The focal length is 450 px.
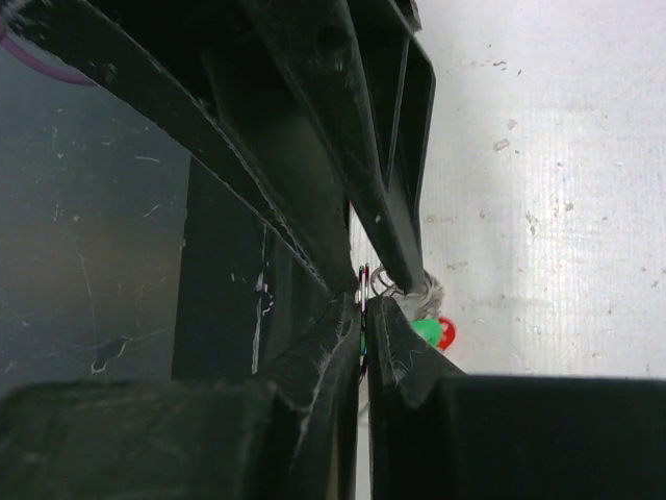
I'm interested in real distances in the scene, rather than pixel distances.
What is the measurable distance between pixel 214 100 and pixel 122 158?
324 mm

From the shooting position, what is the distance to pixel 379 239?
135 mm

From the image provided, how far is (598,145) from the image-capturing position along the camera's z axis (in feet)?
0.944

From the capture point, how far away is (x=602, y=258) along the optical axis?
0.908 ft

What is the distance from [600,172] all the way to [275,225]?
246mm

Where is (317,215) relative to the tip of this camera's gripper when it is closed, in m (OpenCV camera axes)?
(-0.015, -0.029, 0.002)

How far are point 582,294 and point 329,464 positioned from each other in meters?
0.263

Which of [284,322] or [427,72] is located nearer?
[427,72]

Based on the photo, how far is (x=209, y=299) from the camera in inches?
14.09

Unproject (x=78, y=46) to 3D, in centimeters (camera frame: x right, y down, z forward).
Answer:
(-5.9, -4.7, 10.9)

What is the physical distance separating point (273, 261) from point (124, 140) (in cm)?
18.3

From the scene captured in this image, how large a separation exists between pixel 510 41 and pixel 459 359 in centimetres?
23.1

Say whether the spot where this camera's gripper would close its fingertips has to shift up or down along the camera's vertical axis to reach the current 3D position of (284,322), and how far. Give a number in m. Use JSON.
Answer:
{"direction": "down", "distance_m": 0.035}

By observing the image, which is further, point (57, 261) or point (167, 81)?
point (57, 261)

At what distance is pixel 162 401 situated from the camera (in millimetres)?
34

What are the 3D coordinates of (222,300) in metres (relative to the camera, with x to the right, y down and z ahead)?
(-0.084, 0.039, 0.354)

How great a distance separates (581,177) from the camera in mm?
288

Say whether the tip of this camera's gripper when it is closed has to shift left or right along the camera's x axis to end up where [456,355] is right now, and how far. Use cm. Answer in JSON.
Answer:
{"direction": "right", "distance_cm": 7.2}

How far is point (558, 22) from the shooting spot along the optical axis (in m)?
0.309

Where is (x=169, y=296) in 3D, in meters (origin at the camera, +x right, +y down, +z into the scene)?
(-0.129, 0.037, 0.369)

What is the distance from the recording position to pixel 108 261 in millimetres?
392

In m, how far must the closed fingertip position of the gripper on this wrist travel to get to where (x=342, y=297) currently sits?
0.013

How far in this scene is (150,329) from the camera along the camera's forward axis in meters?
0.370

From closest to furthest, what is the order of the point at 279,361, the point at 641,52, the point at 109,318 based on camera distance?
the point at 279,361 → the point at 641,52 → the point at 109,318

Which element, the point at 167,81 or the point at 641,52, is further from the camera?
the point at 641,52

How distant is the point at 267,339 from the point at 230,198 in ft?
0.376

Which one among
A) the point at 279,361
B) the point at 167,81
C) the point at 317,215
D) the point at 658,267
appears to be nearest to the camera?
the point at 279,361
